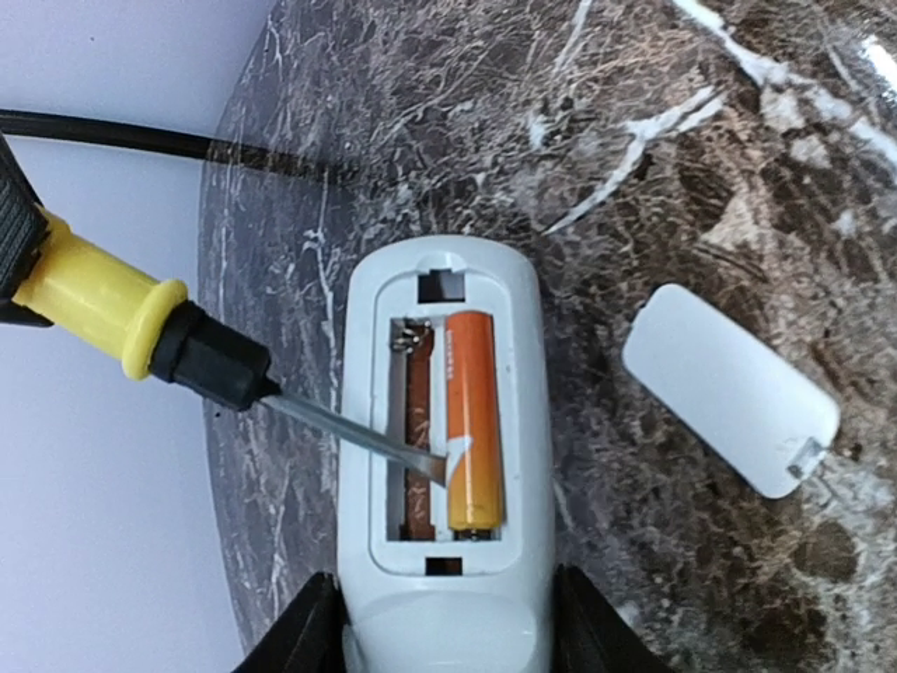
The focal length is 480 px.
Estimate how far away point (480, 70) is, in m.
0.180
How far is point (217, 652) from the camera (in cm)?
45.3
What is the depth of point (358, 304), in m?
0.105
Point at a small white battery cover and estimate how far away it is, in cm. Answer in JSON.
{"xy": [761, 414], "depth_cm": 9.1}
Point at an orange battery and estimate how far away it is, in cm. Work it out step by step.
Pixel: (471, 400)
Endpoints: (472, 311), (475, 537)
Apparent size = sqrt((475 - 472)^2 + (537 - 311)^2) = 226 px
Actual size: about 4.4 cm
Distance from the camera = focal length * actual size / apparent size = 480 * 4.4 / 226 = 9.3 cm
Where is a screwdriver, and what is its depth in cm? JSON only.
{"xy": [60, 281], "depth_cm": 6.1}
